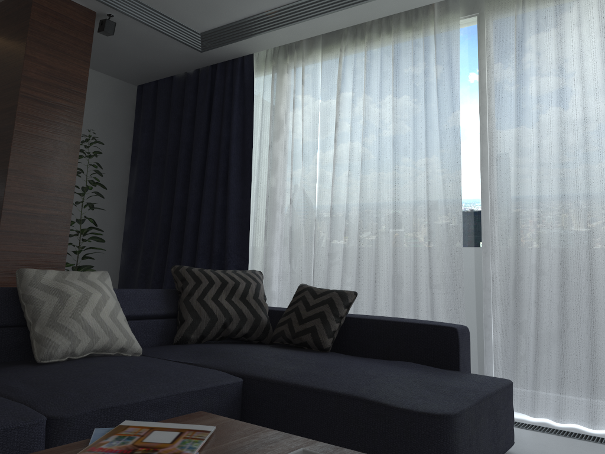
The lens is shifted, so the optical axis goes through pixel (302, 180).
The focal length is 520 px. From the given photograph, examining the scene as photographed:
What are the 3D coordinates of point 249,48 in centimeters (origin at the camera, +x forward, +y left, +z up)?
(435, 45, 110)

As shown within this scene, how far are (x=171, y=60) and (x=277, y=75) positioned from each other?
1023 mm

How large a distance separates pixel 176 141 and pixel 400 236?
2435mm

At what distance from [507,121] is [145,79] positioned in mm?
3485

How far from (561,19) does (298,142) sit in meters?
1.99

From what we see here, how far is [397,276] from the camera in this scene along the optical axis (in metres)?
3.41

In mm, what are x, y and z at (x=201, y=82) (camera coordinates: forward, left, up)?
(4775, 922, 896)

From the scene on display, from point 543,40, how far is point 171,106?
10.7ft

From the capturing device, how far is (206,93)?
4.70 metres

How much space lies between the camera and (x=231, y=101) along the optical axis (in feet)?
15.1

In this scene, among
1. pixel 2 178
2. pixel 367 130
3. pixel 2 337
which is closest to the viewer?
pixel 2 337

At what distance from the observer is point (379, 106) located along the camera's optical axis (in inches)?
147

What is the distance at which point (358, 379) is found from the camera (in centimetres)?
207

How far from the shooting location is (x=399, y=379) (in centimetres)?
211

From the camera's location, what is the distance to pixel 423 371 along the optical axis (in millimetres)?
2317

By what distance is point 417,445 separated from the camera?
171cm

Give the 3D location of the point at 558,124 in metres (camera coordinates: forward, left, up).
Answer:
(2.95, -1.45, 0.32)

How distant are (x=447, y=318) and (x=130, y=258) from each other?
3078mm

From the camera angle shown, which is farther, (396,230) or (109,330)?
(396,230)

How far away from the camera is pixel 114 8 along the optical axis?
3.76 meters

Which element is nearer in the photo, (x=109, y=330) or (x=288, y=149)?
(x=109, y=330)

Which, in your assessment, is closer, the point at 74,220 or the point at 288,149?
the point at 288,149

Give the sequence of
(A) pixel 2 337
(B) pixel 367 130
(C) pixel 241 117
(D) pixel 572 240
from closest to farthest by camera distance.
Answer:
(A) pixel 2 337 < (D) pixel 572 240 < (B) pixel 367 130 < (C) pixel 241 117
